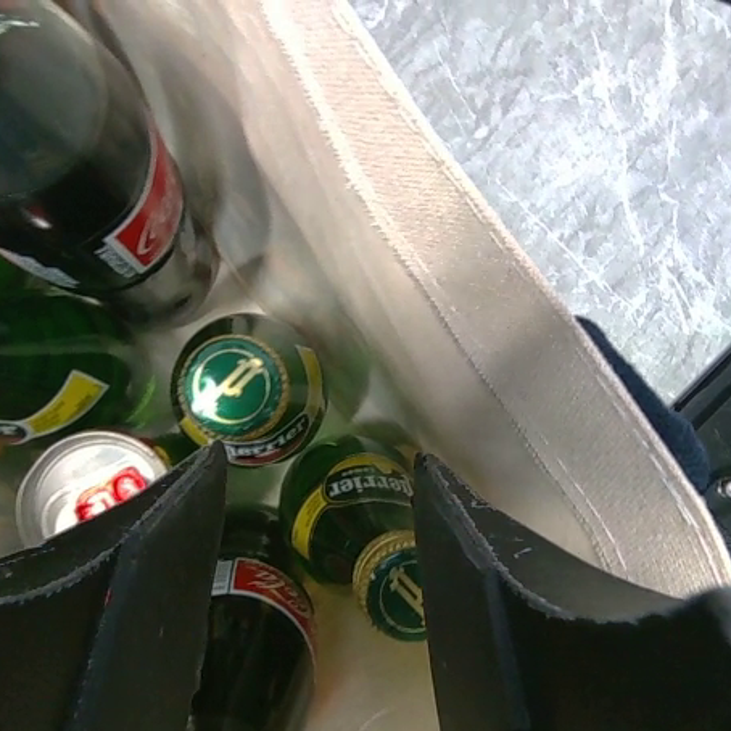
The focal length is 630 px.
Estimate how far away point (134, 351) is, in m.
0.30
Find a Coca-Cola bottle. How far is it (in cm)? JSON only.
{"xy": [21, 128], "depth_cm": 13.3}
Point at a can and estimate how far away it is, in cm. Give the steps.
Pixel: (94, 470)
Edge pixels: (17, 509), (152, 441)
Size in the image = √((152 - 17)² + (509 - 441)²) = 151 px
Actual size ≈ 4.9 cm
Distance = focal length · actual size / size in the image = 630 · 4.9 / 151 = 20.4 cm
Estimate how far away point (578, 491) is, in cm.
11.7
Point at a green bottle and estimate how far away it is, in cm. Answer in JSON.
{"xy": [29, 369], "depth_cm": 21.0}
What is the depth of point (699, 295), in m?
0.38
